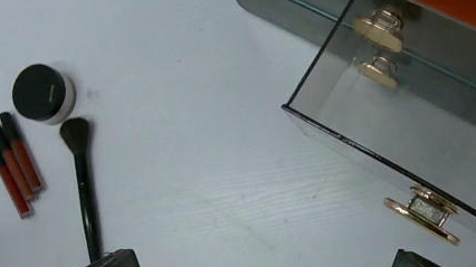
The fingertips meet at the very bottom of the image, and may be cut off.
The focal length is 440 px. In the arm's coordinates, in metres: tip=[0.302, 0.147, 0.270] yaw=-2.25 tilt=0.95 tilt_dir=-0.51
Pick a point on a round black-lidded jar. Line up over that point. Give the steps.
Round black-lidded jar: pixel (44, 93)
Going straight down, the gripper lands at: (335, 239)
Gap right in the image ≈ -0.303 m
Gap up in the image ≈ 0.159 m
Image right, in the arm's axes = (cos(yaw), sin(yaw)) = (cos(-2.25), sin(-2.25)) = (-0.628, -0.778)
Image up, in the arm's axes = (-sin(yaw), cos(yaw)) = (0.778, -0.628)
Move = gap right × image right + gap up × image up = -0.303 × (-0.628, -0.778) + 0.159 × (0.778, -0.628) = (0.314, 0.136) m
Target = tip + move = (0.302, 0.147) + (0.314, 0.136) = (0.616, 0.283) m
Distance to move = √(0.314² + 0.136²) = 0.342 m
Lined up to begin with (within 0.02 m)? 0.342 ≥ 0.02, so no
